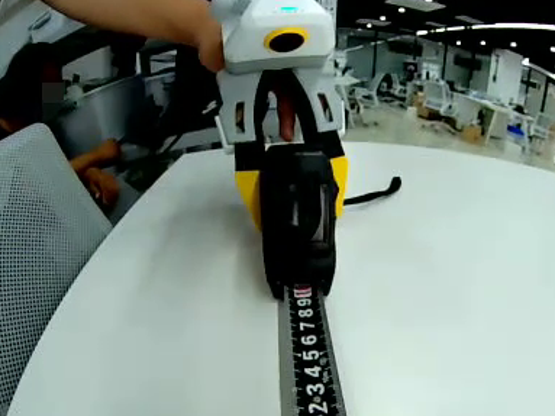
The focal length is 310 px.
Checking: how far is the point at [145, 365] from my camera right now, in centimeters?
That's 15.4 centimeters.

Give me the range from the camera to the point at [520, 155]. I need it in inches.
About 126.3 inches.

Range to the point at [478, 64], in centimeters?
Somewhere near 426.9 centimeters.

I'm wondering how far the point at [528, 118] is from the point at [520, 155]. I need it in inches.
Approximately 37.7 inches.

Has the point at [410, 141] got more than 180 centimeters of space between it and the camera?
Yes.

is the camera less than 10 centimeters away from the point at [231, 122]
No.

